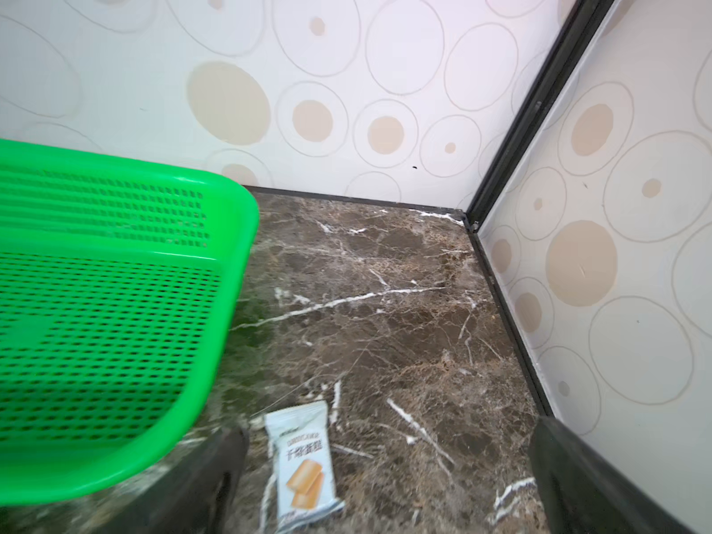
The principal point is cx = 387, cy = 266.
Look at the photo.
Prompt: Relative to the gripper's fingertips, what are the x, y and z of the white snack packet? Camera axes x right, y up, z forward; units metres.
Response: (-0.086, -0.086, 0.174)

